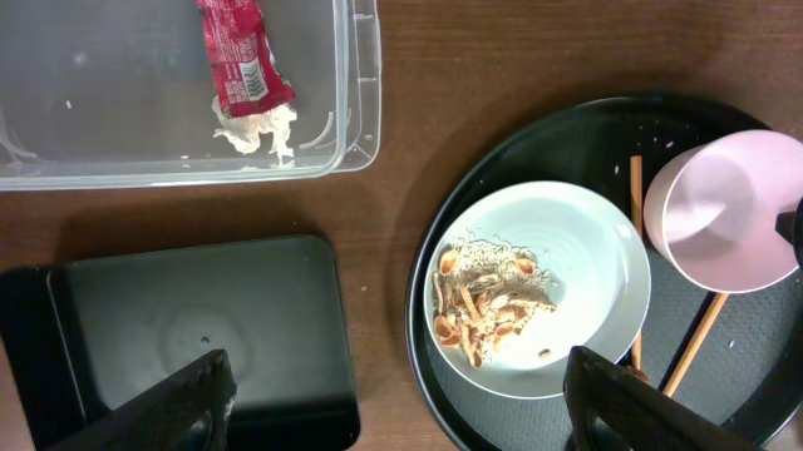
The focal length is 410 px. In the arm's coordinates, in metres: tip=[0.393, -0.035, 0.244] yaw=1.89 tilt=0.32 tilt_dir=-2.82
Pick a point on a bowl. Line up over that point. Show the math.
Bowl: at (720, 193)
Where the gripper would land: (401, 226)
Gap right in the image ≈ 0.266 m
Gap up in the image ≈ 0.031 m
Image right, in the arm's axes = (cos(yaw), sin(yaw)) = (cos(1.89), sin(1.89)) = (-0.314, 0.949)
Image up, in the arm's axes = (-sin(yaw), cos(yaw)) = (-0.949, -0.314)
Move = gap right × image right + gap up × image up = 0.266 × (-0.314, 0.949) + 0.031 × (-0.949, -0.314) = (-0.113, 0.243) m
Goal = tip + move = (0.393, -0.035) + (-0.113, 0.243) = (0.280, 0.208) m
Length of the move = √((-0.113)² + 0.243²) = 0.268 m
Lined up already (within 0.02 m)? 0.268 ≥ 0.02, so no
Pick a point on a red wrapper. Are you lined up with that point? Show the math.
Red wrapper: at (252, 87)
Where the gripper would land: (401, 226)
Gap right in the image ≈ -0.107 m
Gap up in the image ≈ 0.105 m
Image right, in the arm's axes = (cos(yaw), sin(yaw)) = (cos(1.89), sin(1.89)) = (-0.314, 0.949)
Image up, in the arm's axes = (-sin(yaw), cos(yaw)) = (-0.949, -0.314)
Move = gap right × image right + gap up × image up = -0.107 × (-0.314, 0.949) + 0.105 × (-0.949, -0.314) = (-0.066, -0.135) m
Goal = tip + move = (0.393, -0.035) + (-0.066, -0.135) = (0.327, -0.170) m
Length of the move = √((-0.066)² + (-0.135)²) = 0.150 m
Lined up (within 0.02 m)? 0.150 ≥ 0.02, so no
